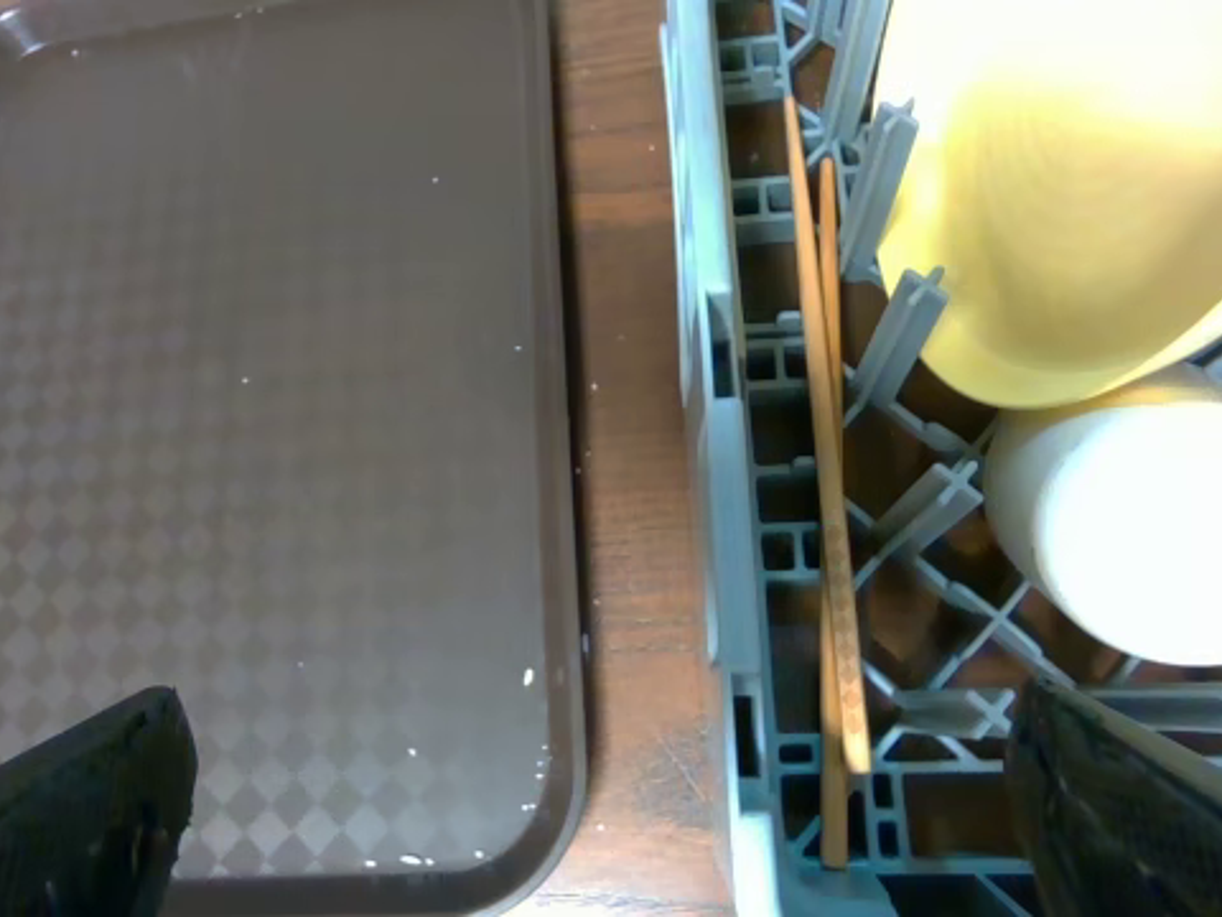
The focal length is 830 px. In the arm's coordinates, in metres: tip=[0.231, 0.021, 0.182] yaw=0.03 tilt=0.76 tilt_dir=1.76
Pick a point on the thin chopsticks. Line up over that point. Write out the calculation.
Thin chopsticks: at (826, 510)
Where the gripper would land: (671, 741)
Offset right in the image ≈ 0.053 m
Offset up in the image ≈ 0.070 m
Image right, in the arm's axes = (cos(yaw), sin(yaw)) = (cos(0.03), sin(0.03)) = (1.000, 0.030)
Image up, in the arm's axes = (-sin(yaw), cos(yaw)) = (-0.030, 1.000)
Move = offset right * image right + offset up * image up = 0.053 * (1.000, 0.030) + 0.070 * (-0.030, 1.000) = (0.051, 0.072) m
New position = tip + move = (0.231, 0.021) + (0.051, 0.072) = (0.282, 0.093) m
Length of the move = sqrt(0.051^2 + 0.072^2) = 0.088 m
Lined up already (within 0.02 m)? 0.088 >= 0.02, so no
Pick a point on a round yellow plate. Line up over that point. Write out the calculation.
Round yellow plate: at (1123, 177)
Where the gripper would land: (671, 741)
Offset right in the image ≈ 0.122 m
Offset up in the image ≈ 0.134 m
Image right, in the arm's axes = (cos(yaw), sin(yaw)) = (cos(0.03), sin(0.03)) = (1.000, 0.030)
Image up, in the arm's axes = (-sin(yaw), cos(yaw)) = (-0.030, 1.000)
Move = offset right * image right + offset up * image up = 0.122 * (1.000, 0.030) + 0.134 * (-0.030, 1.000) = (0.118, 0.138) m
New position = tip + move = (0.231, 0.021) + (0.118, 0.138) = (0.349, 0.159) m
Length of the move = sqrt(0.118^2 + 0.138^2) = 0.182 m
Lined up already (within 0.02 m)? 0.182 >= 0.02, so no
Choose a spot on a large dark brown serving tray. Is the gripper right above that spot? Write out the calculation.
Large dark brown serving tray: at (235, 383)
Where the gripper would land: (671, 741)
Offset right in the image ≈ -0.173 m
Offset up in the image ≈ 0.136 m
Image right, in the arm's axes = (cos(yaw), sin(yaw)) = (cos(0.03), sin(0.03)) = (1.000, 0.030)
Image up, in the arm's axes = (-sin(yaw), cos(yaw)) = (-0.030, 1.000)
Move = offset right * image right + offset up * image up = -0.173 * (1.000, 0.030) + 0.136 * (-0.030, 1.000) = (-0.177, 0.131) m
New position = tip + move = (0.231, 0.021) + (-0.177, 0.131) = (0.054, 0.152) m
Length of the move = sqrt((-0.177)^2 + 0.131^2) = 0.220 m
Lined up (within 0.02 m)? 0.220 >= 0.02, so no
